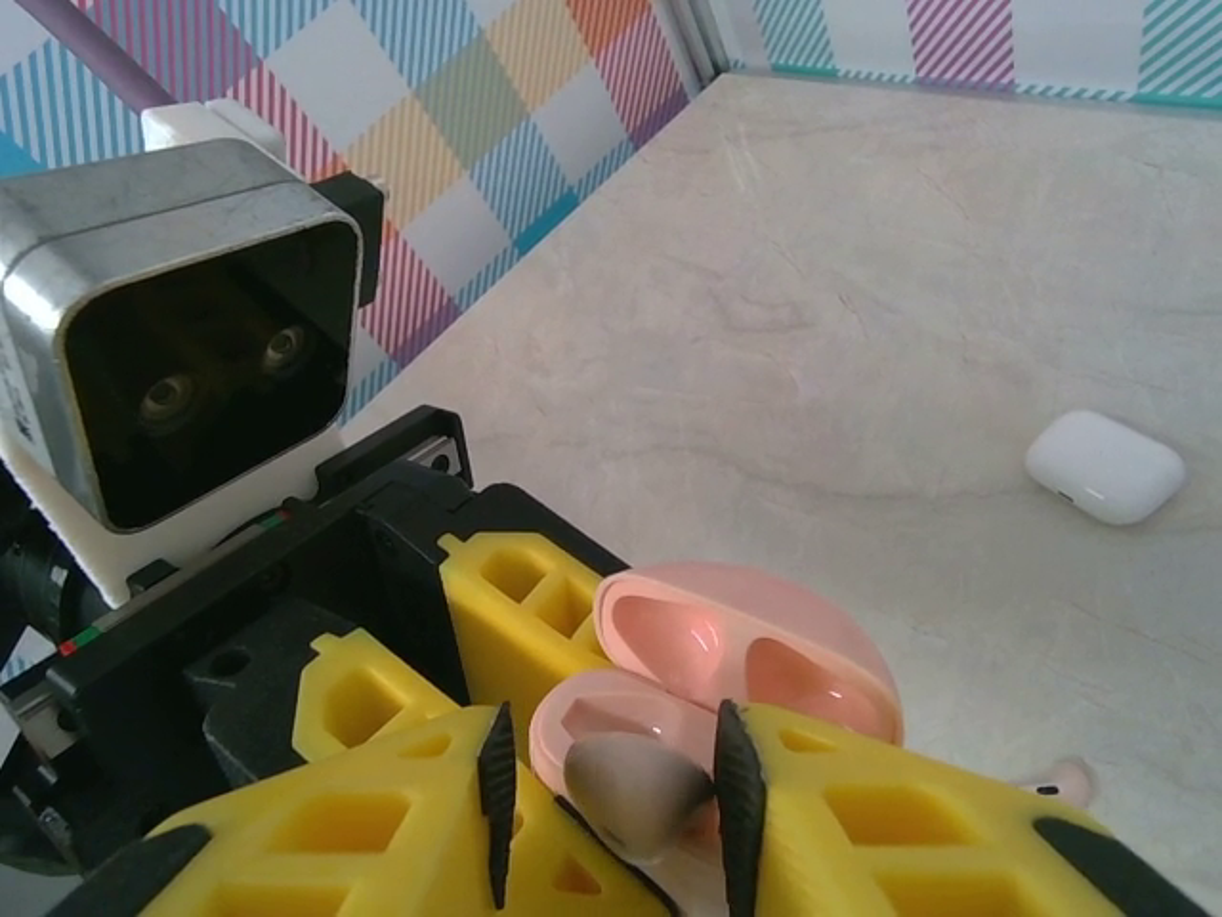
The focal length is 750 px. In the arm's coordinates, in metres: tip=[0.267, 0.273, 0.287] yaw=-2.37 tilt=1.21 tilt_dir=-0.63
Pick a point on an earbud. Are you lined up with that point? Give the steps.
Earbud: pixel (638, 791)
Going straight down, the gripper lands at: (640, 765)
Gap right in the picture ≈ -0.001 m
Gap up in the picture ≈ -0.004 m
Picture right, in the arm's axes = (cos(yaw), sin(yaw)) = (cos(-2.37), sin(-2.37)) = (-0.717, -0.697)
Picture up, in the arm's axes = (-sin(yaw), cos(yaw)) = (0.697, -0.717)
Move = gap right * picture right + gap up * picture up = -0.001 * (-0.717, -0.697) + (-0.004) * (0.697, -0.717) = (-0.002, 0.004) m
Target = tip + move = (0.267, 0.273) + (-0.002, 0.004) = (0.265, 0.277) m
Length of the move = sqrt((-0.002)^2 + 0.004^2) = 0.004 m
Lined up (within 0.02 m)? 0.004 < 0.02, so yes
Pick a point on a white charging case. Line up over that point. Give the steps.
White charging case: pixel (1093, 459)
Going straight down, the gripper lands at: (640, 765)
Gap right in the picture ≈ 0.137 m
Gap up in the picture ≈ 0.195 m
Picture right, in the arm's axes = (cos(yaw), sin(yaw)) = (cos(-2.37), sin(-2.37)) = (-0.717, -0.697)
Picture up, in the arm's axes = (-sin(yaw), cos(yaw)) = (0.697, -0.717)
Move = gap right * picture right + gap up * picture up = 0.137 * (-0.717, -0.697) + 0.195 * (0.697, -0.717) = (0.038, -0.235) m
Target = tip + move = (0.267, 0.273) + (0.038, -0.235) = (0.305, 0.038) m
Length of the move = sqrt(0.038^2 + (-0.235)^2) = 0.238 m
Lined up before moving (within 0.02 m)? 0.238 >= 0.02, so no
